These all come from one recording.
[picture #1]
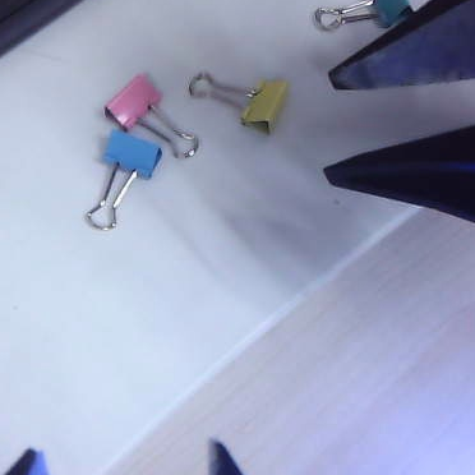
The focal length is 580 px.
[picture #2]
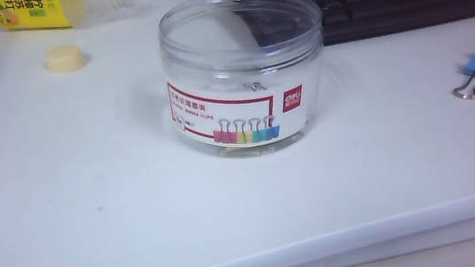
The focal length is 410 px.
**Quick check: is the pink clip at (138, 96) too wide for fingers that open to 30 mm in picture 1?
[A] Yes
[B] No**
[B] No

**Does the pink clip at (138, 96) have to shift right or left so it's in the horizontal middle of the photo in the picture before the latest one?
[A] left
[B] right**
[B] right

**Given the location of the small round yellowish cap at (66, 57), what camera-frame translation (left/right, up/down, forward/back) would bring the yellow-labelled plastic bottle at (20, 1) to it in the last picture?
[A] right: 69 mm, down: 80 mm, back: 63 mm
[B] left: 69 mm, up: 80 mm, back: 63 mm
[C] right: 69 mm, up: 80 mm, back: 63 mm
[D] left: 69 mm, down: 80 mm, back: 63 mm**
[A] right: 69 mm, down: 80 mm, back: 63 mm

